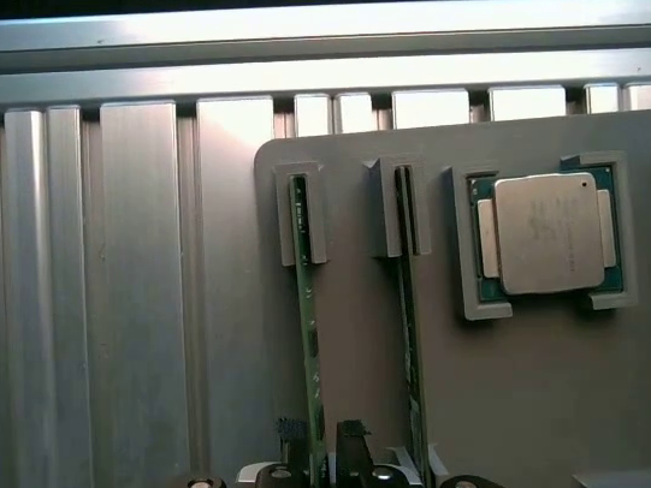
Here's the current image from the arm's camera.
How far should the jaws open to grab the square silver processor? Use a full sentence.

The square silver processor is approximately 3.8 cm in width.

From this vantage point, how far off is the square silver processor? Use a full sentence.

The square silver processor is at a depth of 17.0 cm.

